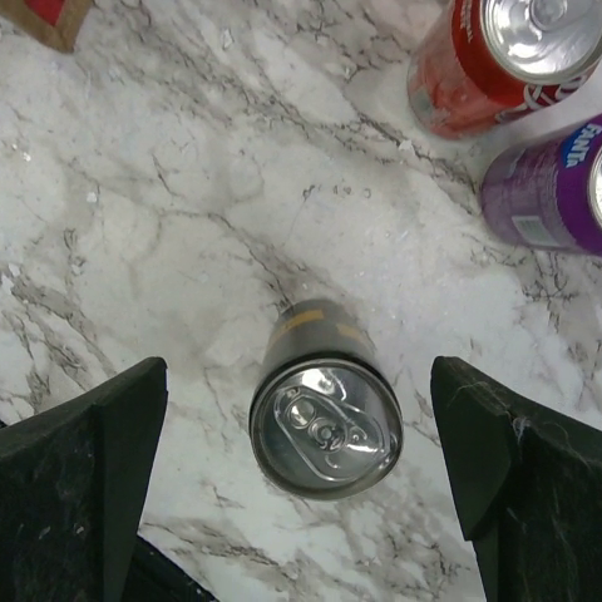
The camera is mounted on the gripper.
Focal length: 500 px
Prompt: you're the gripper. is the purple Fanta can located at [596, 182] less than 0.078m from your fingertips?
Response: no

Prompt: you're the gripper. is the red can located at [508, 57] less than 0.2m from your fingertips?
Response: yes

